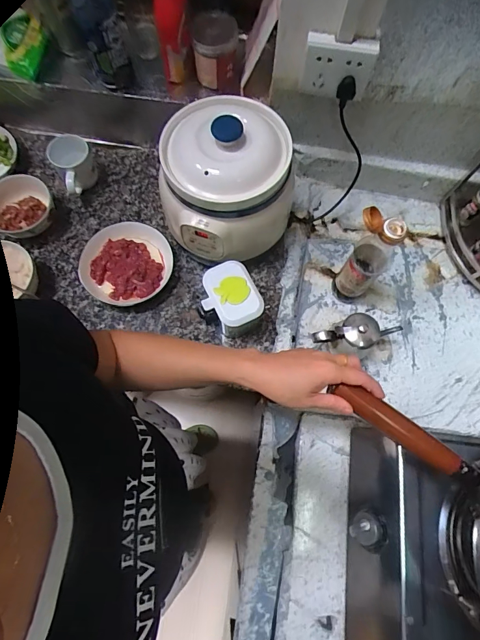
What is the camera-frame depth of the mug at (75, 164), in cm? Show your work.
Edges: (57, 136), (89, 189)
True span across the view ≈ 12.6 cm
Apparent span = √((89 − 57)² + (189 − 136)²) = 62 px
Focal length ≈ 370 px
Depth = focal length × true span / apparent span = 370 × 12.6 / 62 = 75.2 cm
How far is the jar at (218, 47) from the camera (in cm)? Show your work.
Edges: (215, 10), (218, 92)
True span across the view ≈ 15.3 cm
Apparent span = √((218 − 215)² + (92 − 10)²) = 82 px
Depth = focal length × true span / apparent span = 370 × 15.3 / 82 = 69.0 cm
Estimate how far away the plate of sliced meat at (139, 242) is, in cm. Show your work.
Edges: (78, 264), (173, 264)
True span across the view ≈ 18.5 cm
Apparent span = 173 − 78 = 95 px
Depth = focal length × true span / apparent span = 370 × 18.5 / 95 = 72.1 cm
